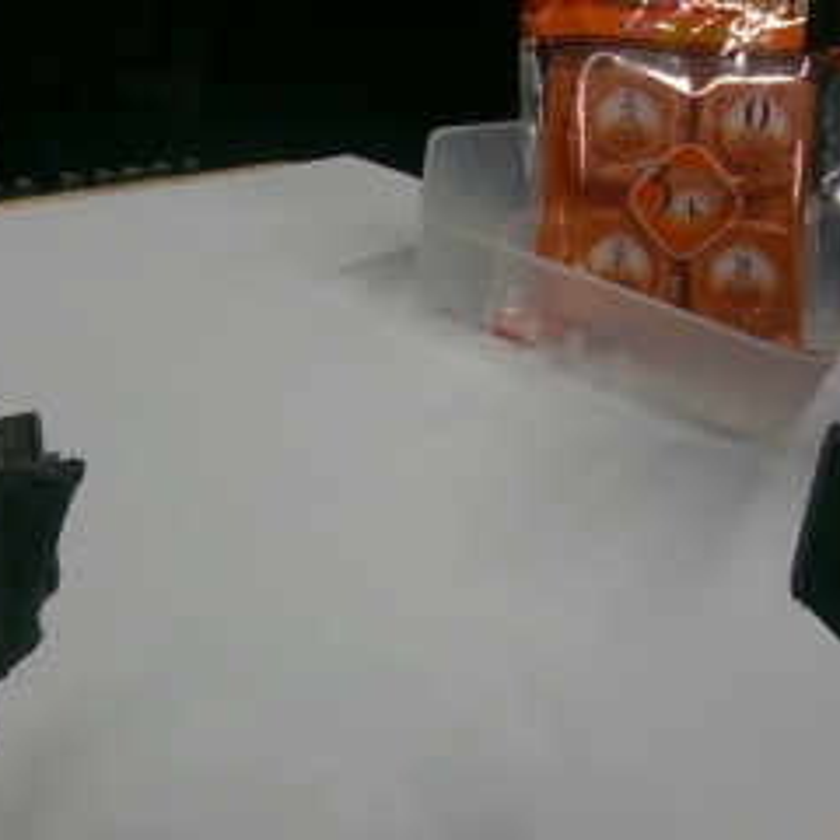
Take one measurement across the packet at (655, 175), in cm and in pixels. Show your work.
True span: about 15.3 cm
Endpoints: (530, 175), (838, 175)
Span in pixels = 838 - 530 = 308 px
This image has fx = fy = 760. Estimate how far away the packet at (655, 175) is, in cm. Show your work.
Distance from the camera = focal length * true span / span in pixels = 760 * 15.3 / 308 = 37.8 cm
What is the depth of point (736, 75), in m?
0.366
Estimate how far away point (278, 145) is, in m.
1.483
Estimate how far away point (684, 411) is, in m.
0.371
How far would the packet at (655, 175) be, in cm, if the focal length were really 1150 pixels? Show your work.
Distance from the camera = focal length * true span / span in pixels = 1150 * 15.3 / 308 = 57.1 cm
